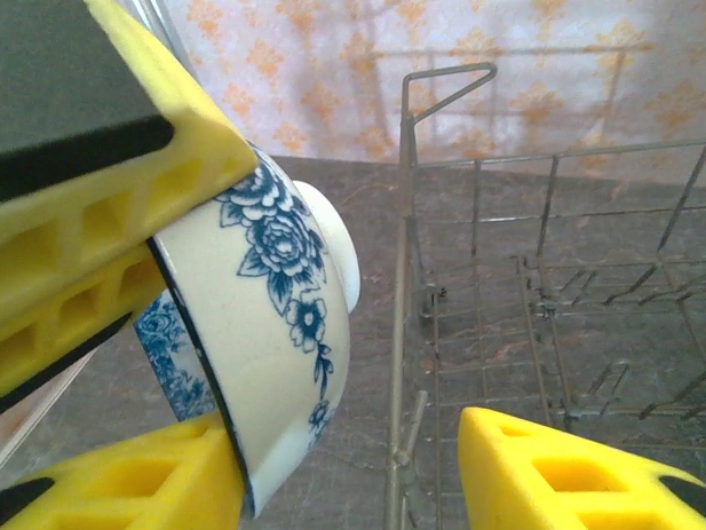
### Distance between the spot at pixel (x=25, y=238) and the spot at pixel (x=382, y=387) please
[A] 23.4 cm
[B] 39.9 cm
B

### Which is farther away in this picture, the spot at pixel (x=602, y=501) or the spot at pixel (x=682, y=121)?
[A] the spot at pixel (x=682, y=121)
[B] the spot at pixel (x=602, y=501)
A

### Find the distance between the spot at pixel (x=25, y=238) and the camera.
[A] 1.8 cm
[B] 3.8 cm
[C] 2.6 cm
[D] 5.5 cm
D

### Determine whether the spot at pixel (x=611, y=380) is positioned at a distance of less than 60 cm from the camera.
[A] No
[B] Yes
B

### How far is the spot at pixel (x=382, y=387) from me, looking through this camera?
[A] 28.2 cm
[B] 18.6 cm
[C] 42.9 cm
C

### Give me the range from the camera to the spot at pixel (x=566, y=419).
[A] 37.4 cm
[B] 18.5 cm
A

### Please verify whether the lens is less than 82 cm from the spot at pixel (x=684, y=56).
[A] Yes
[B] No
A

